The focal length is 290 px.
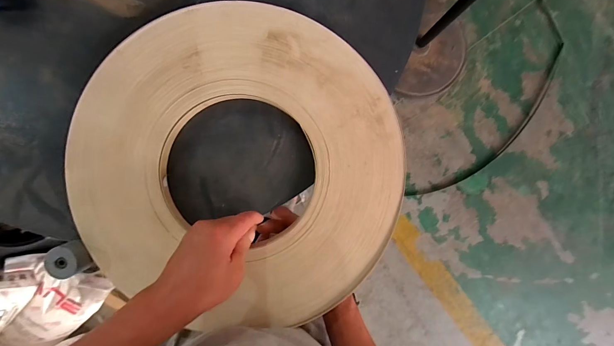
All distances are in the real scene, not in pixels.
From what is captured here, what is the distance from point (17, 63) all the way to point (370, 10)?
18.33 inches

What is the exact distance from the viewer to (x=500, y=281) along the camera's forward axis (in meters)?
1.304

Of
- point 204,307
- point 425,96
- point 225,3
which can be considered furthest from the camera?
point 425,96

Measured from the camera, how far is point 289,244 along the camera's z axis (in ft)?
1.246

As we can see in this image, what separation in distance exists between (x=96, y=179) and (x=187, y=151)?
0.113 meters

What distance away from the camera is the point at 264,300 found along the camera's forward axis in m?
0.383

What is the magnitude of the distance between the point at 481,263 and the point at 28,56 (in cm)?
157.8

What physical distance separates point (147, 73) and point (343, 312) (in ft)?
1.324

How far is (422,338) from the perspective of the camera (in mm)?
1306

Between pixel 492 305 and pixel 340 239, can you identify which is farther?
pixel 492 305

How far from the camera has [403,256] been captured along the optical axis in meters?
1.240

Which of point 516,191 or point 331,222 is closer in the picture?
point 331,222

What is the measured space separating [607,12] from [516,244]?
3.795 ft

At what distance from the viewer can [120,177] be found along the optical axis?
0.371 metres

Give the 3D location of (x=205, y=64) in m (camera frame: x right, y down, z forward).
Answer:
(-0.126, -0.136, 0.366)

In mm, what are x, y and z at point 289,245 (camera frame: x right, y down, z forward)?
(-22, 93, 380)

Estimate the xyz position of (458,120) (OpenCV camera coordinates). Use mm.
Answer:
(677, -235, 1285)

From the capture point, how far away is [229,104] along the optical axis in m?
0.386

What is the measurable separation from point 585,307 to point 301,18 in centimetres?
173.2

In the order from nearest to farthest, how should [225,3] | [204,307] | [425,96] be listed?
1. [204,307]
2. [225,3]
3. [425,96]

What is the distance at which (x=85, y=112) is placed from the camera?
36.7 cm

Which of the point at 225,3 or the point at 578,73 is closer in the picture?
the point at 225,3

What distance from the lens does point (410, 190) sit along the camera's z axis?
50.71 inches
